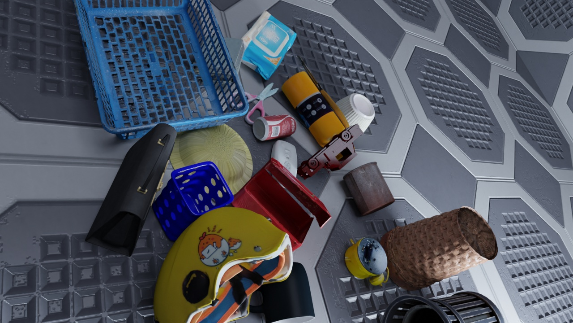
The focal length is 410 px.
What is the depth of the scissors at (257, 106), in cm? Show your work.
Opposite edges: (272, 82), (249, 124)
Physical size across the view ≈ 11.4 cm
Size in the image = √((272 - 249)² + (124 - 82)²) = 48 px
Depth = focal length · physical size / size in the image = 410 · 11.4 / 48 = 97.4 cm
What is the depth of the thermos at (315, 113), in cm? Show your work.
Opposite edges: (292, 75), (335, 135)
Physical size across the view ≈ 18.5 cm
Size in the image = √((335 - 292)² + (135 - 75)²) = 74 px
Depth = focal length · physical size / size in the image = 410 · 18.5 / 74 = 102.5 cm
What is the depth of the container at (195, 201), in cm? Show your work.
Opposite edges: (156, 217), (221, 174)
Physical size across the view ≈ 13.2 cm
Size in the image = √((221 - 156)² + (217 - 174)²) = 78 px
Depth = focal length · physical size / size in the image = 410 · 13.2 / 78 = 69.4 cm
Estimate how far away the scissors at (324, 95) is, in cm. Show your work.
Opposite edges: (298, 55), (348, 127)
Physical size across the view ≈ 22.7 cm
Size in the image = √((348 - 298)² + (127 - 55)²) = 88 px
Depth = focal length · physical size / size in the image = 410 · 22.7 / 88 = 105.8 cm
